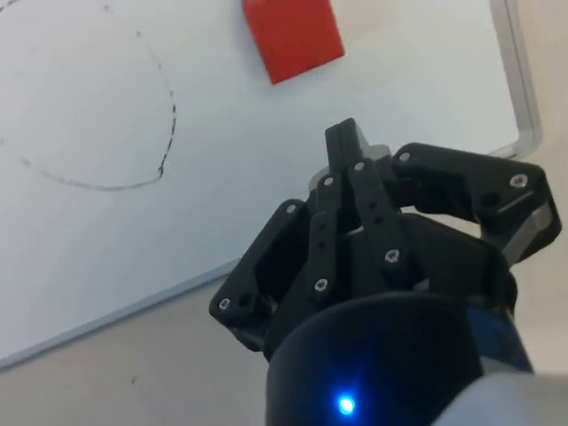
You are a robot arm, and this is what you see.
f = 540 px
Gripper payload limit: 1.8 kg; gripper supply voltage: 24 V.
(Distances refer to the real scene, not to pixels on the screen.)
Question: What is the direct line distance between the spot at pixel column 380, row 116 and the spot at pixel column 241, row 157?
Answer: ~100 millimetres

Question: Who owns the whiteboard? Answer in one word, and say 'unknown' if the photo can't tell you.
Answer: Unknown

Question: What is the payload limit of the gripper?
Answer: 1.8 kg

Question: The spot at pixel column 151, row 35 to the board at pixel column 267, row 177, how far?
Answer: About 123 millimetres apart.

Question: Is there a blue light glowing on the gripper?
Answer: Yes, a blue light is glowing.

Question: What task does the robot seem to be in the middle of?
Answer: Possibly reaching for a red block

